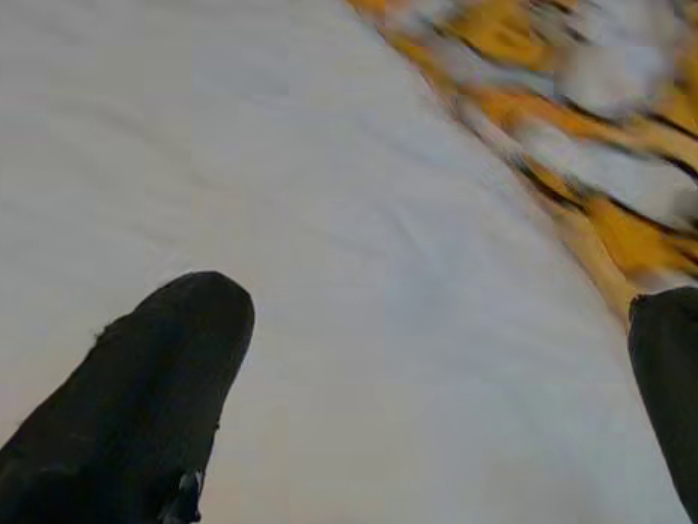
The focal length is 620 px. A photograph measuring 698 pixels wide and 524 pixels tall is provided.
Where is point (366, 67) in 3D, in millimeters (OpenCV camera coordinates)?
(14, -156, 501)

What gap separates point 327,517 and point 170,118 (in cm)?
32.0

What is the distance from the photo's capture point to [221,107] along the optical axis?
47.1cm

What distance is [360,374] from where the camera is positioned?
30.0 centimetres

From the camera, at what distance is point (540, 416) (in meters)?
0.280

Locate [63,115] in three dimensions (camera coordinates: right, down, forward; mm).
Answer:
(-211, -109, 476)

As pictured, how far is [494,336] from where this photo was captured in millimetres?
310

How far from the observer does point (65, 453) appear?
0.061 m

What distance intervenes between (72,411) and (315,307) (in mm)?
263

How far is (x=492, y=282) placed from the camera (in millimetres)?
334

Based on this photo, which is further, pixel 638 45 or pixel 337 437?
pixel 638 45

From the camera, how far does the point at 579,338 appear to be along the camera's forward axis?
307 mm

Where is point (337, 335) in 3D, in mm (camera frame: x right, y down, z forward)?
(-5, 38, 316)

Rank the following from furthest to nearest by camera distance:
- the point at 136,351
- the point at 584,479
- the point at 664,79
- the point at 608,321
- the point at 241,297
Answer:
the point at 664,79 > the point at 608,321 > the point at 584,479 > the point at 241,297 > the point at 136,351

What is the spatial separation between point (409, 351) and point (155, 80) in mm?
328

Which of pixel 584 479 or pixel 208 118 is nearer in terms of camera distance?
pixel 584 479

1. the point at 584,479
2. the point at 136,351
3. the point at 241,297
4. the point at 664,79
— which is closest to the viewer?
the point at 136,351

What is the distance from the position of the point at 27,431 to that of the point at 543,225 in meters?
0.333

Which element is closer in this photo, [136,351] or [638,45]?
[136,351]

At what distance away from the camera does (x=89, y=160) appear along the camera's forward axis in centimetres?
43.3

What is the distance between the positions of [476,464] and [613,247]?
6.00 inches

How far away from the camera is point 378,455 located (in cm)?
27.2

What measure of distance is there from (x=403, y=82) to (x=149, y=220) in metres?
0.221
